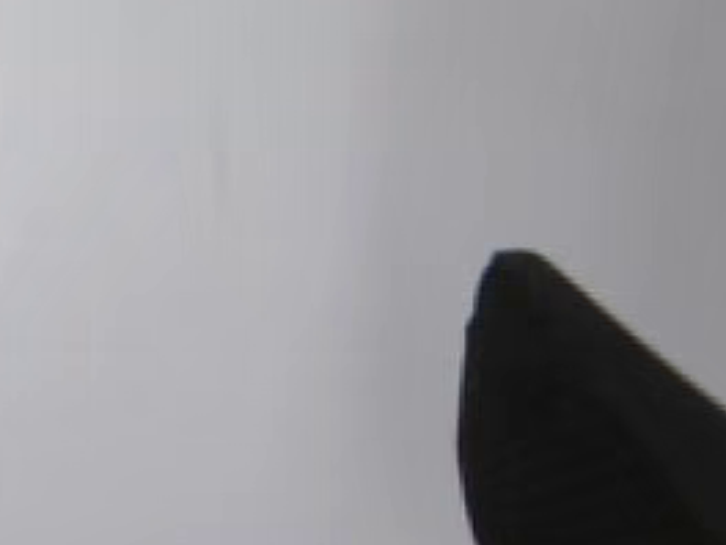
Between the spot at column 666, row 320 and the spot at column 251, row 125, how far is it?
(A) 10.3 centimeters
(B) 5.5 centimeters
(A)

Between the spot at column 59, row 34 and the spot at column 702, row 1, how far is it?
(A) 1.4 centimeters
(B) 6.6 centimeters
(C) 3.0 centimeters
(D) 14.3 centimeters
(D)

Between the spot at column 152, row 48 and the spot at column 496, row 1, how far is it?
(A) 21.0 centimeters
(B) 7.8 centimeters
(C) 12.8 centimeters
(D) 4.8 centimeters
(B)

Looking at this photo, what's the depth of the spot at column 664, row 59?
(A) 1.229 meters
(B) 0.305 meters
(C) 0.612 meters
(B)

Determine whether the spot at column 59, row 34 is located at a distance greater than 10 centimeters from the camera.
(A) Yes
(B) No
(A)

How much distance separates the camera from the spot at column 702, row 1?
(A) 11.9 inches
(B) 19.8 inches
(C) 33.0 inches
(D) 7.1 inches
(A)

